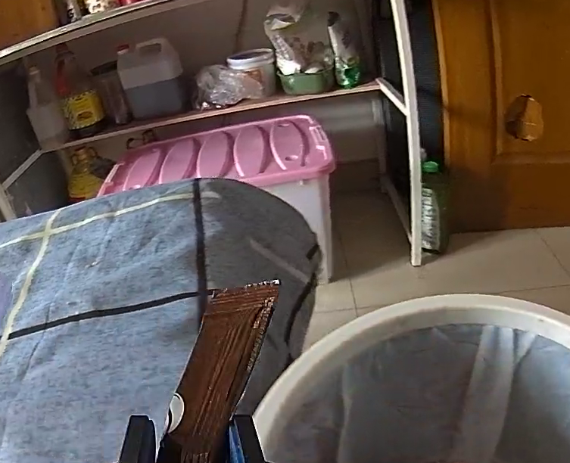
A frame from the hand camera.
how far away is point (x=405, y=130) from the camera in this shot
The depth at point (x=405, y=130) is 118.6 cm.
If I'm looking through this camera, how far away is the brown snack wrapper at pixel (x=219, y=390)?
The brown snack wrapper at pixel (x=219, y=390) lies at roughly 11.9 cm from the camera.
is the camera less than 300 cm away from point (x=49, y=66)
True or false?
true
Which is the more distant of point (x=10, y=141) and point (x=182, y=284)?
Of point (x=10, y=141) and point (x=182, y=284), the camera is farther from point (x=10, y=141).
Quick one: depth of point (x=364, y=119)?
In this image, the depth of point (x=364, y=119) is roughly 135.8 cm.
What's the camera depth reading for point (x=434, y=153)?
In this image, the depth of point (x=434, y=153) is roughly 119.1 cm.
Work out how far point (x=44, y=38) is from the camera's viewpoint.
The picture puts point (x=44, y=38) at a depth of 81.2 cm.
What is the true 3D distance from the brown snack wrapper at pixel (x=219, y=390) to point (x=10, y=141)?
The brown snack wrapper at pixel (x=219, y=390) and point (x=10, y=141) are 125.3 cm apart.
